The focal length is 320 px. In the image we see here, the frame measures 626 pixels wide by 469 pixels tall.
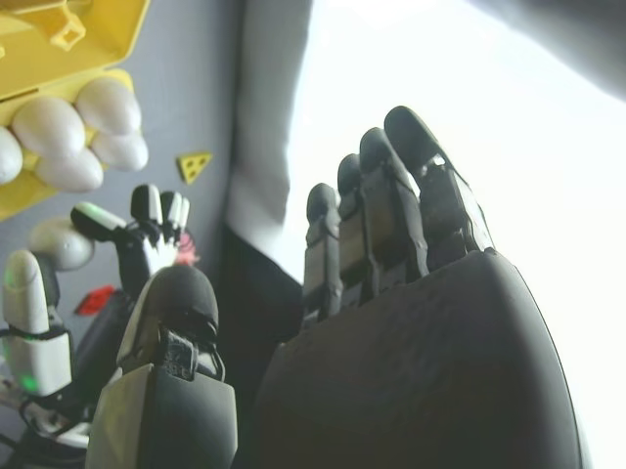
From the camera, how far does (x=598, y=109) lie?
0.808 ft

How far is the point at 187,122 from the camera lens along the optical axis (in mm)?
393

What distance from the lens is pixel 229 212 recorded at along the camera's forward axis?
2.081ft

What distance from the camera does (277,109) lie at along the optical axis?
1.347ft

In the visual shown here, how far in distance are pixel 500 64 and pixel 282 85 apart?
0.235 m

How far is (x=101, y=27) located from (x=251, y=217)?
391 millimetres

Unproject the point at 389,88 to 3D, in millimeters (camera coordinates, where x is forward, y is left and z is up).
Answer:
(330, -56, 165)

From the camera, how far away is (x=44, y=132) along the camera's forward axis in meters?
0.216

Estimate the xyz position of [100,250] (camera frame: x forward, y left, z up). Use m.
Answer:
(0.418, 0.306, -0.002)

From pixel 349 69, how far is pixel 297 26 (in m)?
0.066

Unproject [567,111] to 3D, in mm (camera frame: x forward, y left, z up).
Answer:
(262, -191, 113)

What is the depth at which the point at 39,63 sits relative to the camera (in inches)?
8.23

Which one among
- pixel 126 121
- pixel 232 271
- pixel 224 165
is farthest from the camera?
pixel 232 271

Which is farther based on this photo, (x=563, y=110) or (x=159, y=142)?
(x=159, y=142)

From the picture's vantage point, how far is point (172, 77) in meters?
0.333

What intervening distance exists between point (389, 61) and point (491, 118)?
112 mm

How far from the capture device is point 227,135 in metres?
0.476

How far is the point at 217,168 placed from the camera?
0.513 m

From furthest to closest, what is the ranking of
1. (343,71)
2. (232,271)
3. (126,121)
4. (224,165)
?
(232,271)
(224,165)
(343,71)
(126,121)

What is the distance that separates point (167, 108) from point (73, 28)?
0.581 feet

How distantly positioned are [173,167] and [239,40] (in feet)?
0.582

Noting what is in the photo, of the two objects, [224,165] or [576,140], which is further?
[224,165]

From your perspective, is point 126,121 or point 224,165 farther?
point 224,165
